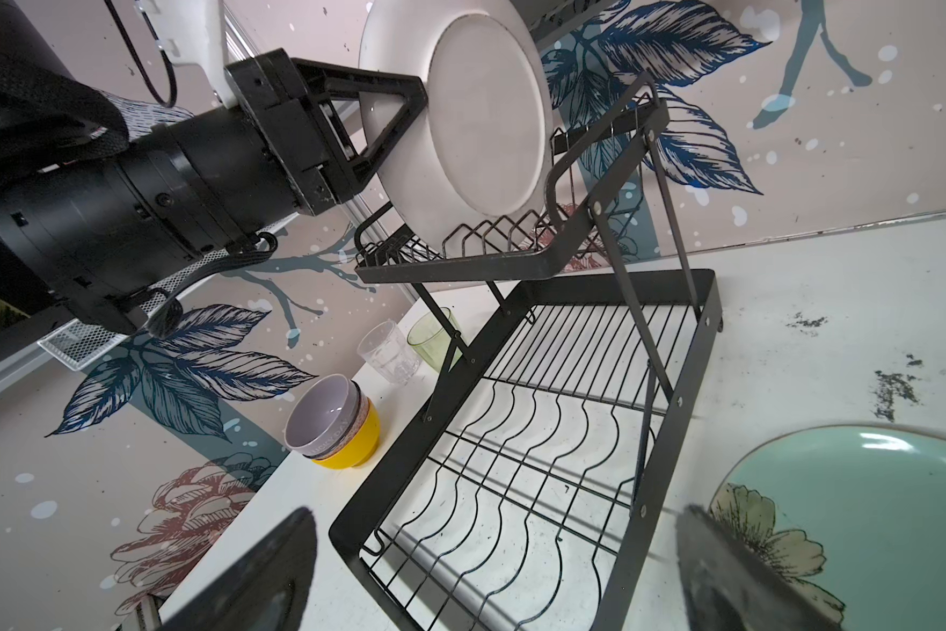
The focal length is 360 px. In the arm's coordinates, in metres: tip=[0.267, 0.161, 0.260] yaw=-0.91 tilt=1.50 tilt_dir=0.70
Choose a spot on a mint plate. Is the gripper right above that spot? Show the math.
Mint plate: pixel (877, 490)
Spot straight below the gripper: below the image
Offset right in the image ≈ 0.169 m
Offset up in the image ≈ 0.094 m
Image right, in the arm's axes = (cos(yaw), sin(yaw)) = (cos(-0.91), sin(-0.91)) = (0.614, -0.790)
Image up, in the arm's axes = (-sin(yaw), cos(yaw)) = (0.790, 0.614)
Move = offset right × image right + offset up × image up = 0.169 × (0.614, -0.790) + 0.094 × (0.790, 0.614) = (0.178, -0.076) m
New position = tip + move = (0.267, 0.161) + (0.178, -0.076) = (0.445, 0.085) m
Distance to move = √(0.178² + (-0.076)²) = 0.194 m
Lined up (within 0.02 m)? 0.194 ≥ 0.02, so no
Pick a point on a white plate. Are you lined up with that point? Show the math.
White plate: pixel (487, 110)
Spot straight below the gripper: below the image
Offset right in the image ≈ 0.030 m
Offset up in the image ≈ 0.265 m
Image right, in the arm's axes = (cos(yaw), sin(yaw)) = (cos(-0.91), sin(-0.91)) = (0.614, -0.790)
Image up, in the arm's axes = (-sin(yaw), cos(yaw)) = (0.790, 0.614)
Move = offset right × image right + offset up × image up = 0.030 × (0.614, -0.790) + 0.265 × (0.790, 0.614) = (0.228, 0.139) m
New position = tip + move = (0.267, 0.161) + (0.228, 0.139) = (0.495, 0.300) m
Distance to move = √(0.228² + 0.139²) = 0.267 m
Lined up (within 0.02 m)? 0.267 ≥ 0.02, so no
